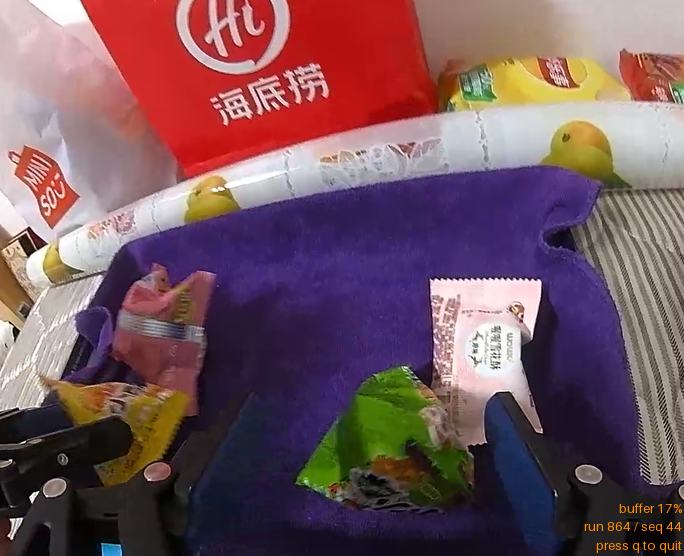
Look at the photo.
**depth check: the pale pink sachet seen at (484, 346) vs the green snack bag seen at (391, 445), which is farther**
The pale pink sachet.

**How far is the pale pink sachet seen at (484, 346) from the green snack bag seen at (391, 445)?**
About 6.7 cm.

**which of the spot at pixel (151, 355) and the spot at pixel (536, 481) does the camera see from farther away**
The spot at pixel (151, 355).

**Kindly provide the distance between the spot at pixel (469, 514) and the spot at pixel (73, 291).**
About 44.1 cm.

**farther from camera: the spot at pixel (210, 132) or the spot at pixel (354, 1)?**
The spot at pixel (210, 132).

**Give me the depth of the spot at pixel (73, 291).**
About 36.3 cm.

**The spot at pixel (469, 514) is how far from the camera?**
About 12.2 cm.

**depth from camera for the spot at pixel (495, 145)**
About 20.0 cm.

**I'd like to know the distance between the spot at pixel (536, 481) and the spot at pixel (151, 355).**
About 19.6 cm.

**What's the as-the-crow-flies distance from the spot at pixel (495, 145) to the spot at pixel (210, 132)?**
About 22.1 cm.

